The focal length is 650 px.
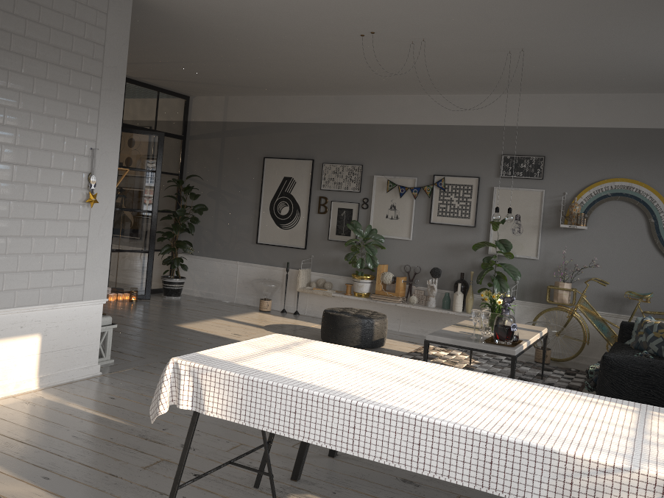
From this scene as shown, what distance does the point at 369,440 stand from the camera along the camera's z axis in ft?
7.33

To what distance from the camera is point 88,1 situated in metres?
4.61

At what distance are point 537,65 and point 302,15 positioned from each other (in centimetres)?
241

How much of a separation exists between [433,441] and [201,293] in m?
7.93

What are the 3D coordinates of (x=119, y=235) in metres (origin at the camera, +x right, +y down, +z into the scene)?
(-2.86, -0.19, 8.78)

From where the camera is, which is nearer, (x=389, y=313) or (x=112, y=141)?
(x=112, y=141)

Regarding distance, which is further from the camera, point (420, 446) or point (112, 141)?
point (112, 141)

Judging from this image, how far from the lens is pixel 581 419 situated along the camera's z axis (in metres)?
2.29

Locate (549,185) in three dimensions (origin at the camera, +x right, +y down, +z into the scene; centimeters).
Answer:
(249, -73, 743)

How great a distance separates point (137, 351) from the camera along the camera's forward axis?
5.98 metres

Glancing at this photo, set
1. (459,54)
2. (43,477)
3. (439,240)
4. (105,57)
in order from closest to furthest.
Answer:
(43,477), (105,57), (459,54), (439,240)

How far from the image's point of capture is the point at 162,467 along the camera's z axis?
11.5ft

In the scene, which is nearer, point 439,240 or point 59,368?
point 59,368

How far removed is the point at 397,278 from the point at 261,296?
6.35 feet

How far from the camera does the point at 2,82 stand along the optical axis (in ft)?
13.5

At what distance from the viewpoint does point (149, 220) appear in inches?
349

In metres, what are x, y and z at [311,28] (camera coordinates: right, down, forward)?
(-0.18, -1.91, 5.55)

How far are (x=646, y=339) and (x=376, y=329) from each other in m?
2.59

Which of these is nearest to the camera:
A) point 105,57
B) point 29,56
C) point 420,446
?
point 420,446

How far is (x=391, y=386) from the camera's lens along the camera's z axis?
2.51 meters

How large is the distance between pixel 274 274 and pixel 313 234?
2.76ft

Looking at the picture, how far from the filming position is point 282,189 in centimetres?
905

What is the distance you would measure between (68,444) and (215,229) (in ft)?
20.0
